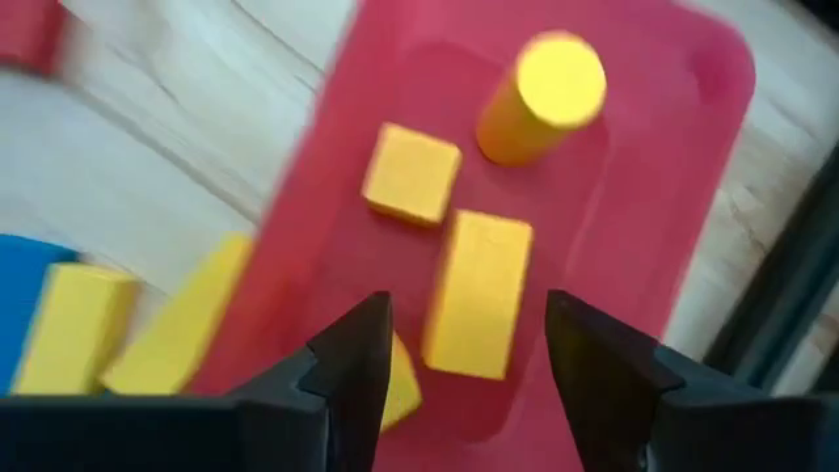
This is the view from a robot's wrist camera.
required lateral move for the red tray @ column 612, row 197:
right
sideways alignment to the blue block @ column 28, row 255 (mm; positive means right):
-163
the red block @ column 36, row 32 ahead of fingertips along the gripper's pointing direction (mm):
88
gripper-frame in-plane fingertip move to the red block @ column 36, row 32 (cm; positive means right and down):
-16, -7
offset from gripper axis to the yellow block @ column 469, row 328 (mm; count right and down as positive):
5, 28
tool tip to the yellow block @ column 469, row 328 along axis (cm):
4
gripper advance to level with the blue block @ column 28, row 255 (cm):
5
